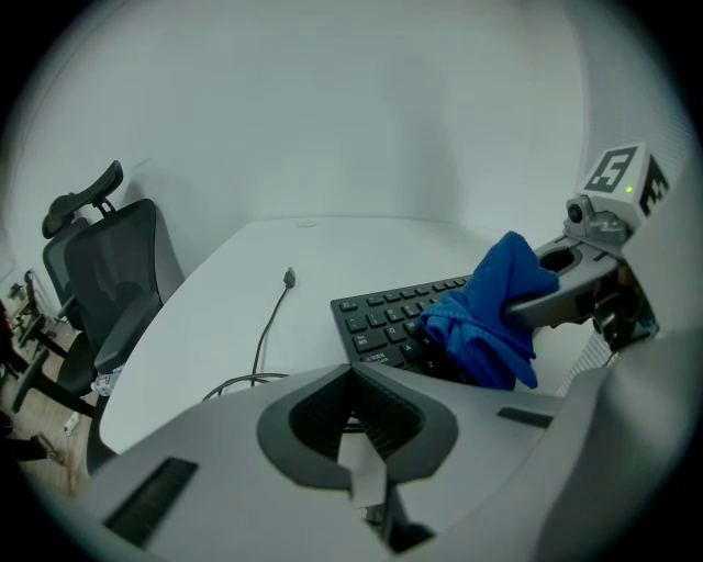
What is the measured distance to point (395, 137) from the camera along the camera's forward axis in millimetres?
408

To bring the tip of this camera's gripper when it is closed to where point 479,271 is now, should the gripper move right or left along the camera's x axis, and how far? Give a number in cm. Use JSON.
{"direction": "right", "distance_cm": 8.5}

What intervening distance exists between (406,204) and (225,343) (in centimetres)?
60.5

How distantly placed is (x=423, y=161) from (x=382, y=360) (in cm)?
60.4

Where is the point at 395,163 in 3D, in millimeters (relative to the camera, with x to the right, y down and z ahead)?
(138, -377, 453)

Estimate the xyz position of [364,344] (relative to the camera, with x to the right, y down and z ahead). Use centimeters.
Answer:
(0.9, 4.9, 12.5)

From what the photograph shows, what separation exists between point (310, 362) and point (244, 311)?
4.32 inches

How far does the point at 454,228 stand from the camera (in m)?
0.510

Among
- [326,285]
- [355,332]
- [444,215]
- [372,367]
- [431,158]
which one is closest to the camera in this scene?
[372,367]

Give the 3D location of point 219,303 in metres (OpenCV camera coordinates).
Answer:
(-0.178, 0.030, 0.186)

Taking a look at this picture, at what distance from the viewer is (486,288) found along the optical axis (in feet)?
0.309

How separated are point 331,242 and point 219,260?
23.9 centimetres

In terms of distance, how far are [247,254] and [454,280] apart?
369 millimetres

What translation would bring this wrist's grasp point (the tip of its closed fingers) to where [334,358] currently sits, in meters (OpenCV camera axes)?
(-0.024, 0.015, 0.029)

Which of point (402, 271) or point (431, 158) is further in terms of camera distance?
point (431, 158)

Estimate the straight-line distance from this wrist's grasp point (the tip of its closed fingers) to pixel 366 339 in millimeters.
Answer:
20

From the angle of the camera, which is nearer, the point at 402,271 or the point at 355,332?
the point at 355,332

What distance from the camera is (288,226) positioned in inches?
17.51

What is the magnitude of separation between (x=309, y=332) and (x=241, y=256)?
0.247 metres

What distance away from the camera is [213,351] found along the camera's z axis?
130 mm

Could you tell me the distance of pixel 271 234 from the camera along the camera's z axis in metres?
0.393

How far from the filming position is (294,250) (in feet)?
1.035

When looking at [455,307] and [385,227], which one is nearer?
[455,307]

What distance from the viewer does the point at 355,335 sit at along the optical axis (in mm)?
132

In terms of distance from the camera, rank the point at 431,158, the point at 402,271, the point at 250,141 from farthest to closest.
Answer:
the point at 431,158
the point at 250,141
the point at 402,271

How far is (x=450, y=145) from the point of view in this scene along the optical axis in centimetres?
42.5
